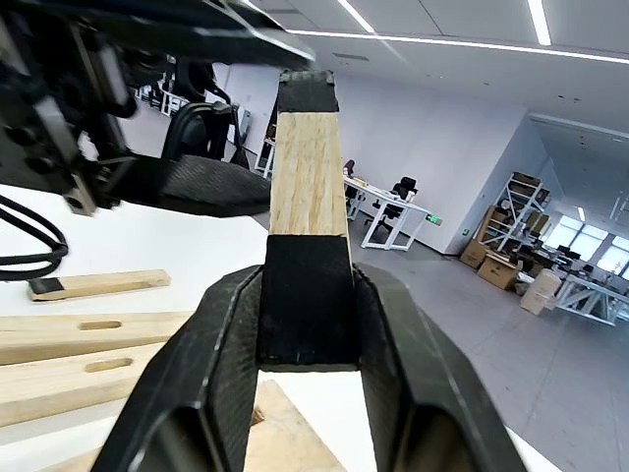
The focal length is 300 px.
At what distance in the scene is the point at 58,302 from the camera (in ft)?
0.967

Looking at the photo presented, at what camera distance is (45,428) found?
0.194m

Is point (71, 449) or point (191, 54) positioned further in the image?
point (71, 449)

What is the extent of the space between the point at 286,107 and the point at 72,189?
95 millimetres

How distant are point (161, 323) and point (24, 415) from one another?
0.377ft

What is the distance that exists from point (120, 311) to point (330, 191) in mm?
303

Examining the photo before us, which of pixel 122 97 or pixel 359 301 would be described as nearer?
pixel 359 301

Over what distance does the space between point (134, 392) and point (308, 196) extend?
3.16 inches

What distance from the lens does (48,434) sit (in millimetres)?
192

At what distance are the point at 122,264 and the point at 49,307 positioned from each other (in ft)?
0.376

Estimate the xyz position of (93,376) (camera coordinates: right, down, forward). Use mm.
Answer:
(-158, 88, 217)

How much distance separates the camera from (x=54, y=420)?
0.657 ft

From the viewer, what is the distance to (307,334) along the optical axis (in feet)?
0.274

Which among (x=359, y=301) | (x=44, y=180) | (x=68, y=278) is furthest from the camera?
(x=68, y=278)

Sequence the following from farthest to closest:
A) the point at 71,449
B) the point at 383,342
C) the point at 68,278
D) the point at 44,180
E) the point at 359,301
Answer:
the point at 68,278 > the point at 71,449 > the point at 44,180 > the point at 359,301 > the point at 383,342

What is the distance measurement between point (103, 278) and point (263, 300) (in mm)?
325

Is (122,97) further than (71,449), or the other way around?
(71,449)

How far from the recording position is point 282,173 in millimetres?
118

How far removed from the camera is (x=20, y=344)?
0.700ft

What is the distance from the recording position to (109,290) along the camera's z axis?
32.9 centimetres

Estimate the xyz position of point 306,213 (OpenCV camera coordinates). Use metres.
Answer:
(-0.002, -0.015, 0.107)

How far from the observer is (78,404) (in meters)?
0.209

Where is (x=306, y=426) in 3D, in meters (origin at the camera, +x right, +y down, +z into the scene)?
(-0.004, 0.137, 0.238)
